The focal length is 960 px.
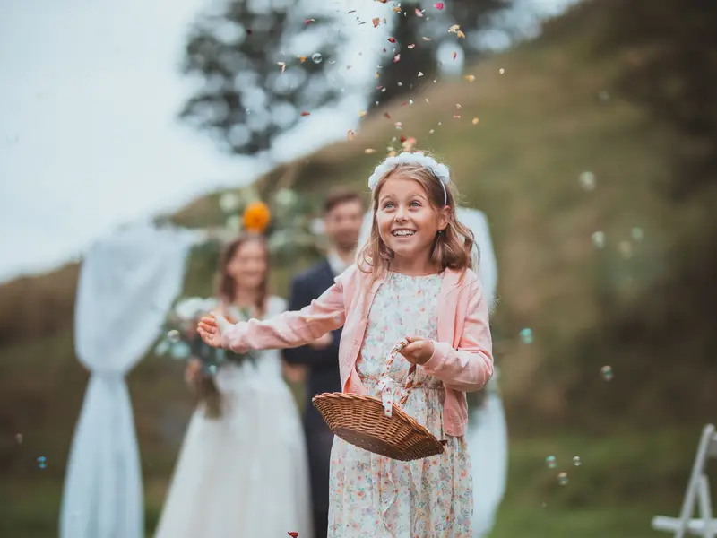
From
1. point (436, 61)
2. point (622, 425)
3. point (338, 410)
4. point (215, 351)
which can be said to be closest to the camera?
point (338, 410)

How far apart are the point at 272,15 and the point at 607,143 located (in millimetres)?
3674

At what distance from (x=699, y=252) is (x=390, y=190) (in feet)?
25.5

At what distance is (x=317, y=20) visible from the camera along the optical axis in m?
7.40

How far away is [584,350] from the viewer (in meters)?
9.45

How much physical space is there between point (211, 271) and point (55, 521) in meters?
3.25

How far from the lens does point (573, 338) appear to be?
9498mm

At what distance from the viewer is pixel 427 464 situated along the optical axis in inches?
95.6

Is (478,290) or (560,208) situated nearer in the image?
(478,290)

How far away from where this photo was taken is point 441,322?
2435 millimetres

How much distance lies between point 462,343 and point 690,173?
8006mm

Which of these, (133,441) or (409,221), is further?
(133,441)

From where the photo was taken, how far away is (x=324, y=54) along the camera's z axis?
525 cm

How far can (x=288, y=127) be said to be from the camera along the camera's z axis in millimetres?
8672

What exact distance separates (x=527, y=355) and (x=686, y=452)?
1.71m

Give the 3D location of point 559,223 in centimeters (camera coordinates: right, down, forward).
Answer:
(205, -46, 978)

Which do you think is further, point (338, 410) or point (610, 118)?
point (610, 118)

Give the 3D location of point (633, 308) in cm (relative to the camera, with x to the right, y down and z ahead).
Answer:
(271, 38, 950)

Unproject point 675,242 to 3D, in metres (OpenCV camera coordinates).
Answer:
(3.16, -0.26, 9.61)

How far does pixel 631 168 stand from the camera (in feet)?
32.4

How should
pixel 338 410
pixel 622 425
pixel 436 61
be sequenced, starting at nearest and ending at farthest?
pixel 338 410, pixel 436 61, pixel 622 425

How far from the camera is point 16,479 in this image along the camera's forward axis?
8.15m

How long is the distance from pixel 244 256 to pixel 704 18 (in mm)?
7036
